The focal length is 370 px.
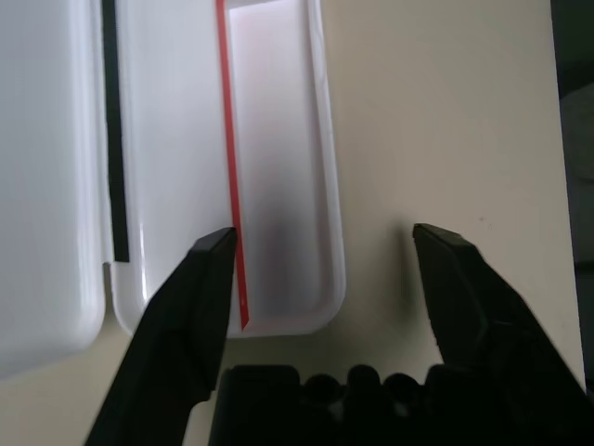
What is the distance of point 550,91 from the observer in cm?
13.2

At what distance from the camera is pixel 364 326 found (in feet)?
0.44

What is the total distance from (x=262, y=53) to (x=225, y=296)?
97mm

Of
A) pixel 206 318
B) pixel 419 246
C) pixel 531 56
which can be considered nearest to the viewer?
pixel 206 318

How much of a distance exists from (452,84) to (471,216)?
50mm

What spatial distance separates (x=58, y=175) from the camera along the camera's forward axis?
0.13 metres

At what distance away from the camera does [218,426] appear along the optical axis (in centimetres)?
5.9

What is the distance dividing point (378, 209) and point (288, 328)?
2.20 inches

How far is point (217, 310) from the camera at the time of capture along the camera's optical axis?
0.09 meters

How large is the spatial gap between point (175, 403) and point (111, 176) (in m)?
0.10

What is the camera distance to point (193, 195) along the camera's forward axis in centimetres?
14.3

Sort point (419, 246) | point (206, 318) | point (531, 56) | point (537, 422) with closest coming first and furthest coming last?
point (537, 422), point (206, 318), point (419, 246), point (531, 56)

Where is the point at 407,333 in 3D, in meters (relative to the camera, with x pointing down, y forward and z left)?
(0.040, 0.133, -0.041)

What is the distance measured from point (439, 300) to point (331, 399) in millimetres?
49

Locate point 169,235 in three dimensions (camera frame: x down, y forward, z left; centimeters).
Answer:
(0.5, 14.2, 4.9)

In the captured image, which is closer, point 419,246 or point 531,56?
point 419,246

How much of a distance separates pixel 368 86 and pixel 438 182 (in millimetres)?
46

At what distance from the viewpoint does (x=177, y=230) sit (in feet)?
0.47

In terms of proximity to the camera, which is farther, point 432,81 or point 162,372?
point 432,81

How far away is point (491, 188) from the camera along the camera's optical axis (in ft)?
0.43

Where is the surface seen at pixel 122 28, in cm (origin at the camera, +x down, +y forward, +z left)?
(-7.8, 14.7, 7.0)

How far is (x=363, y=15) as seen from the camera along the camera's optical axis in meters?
0.14

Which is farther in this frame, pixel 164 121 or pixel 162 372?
pixel 164 121
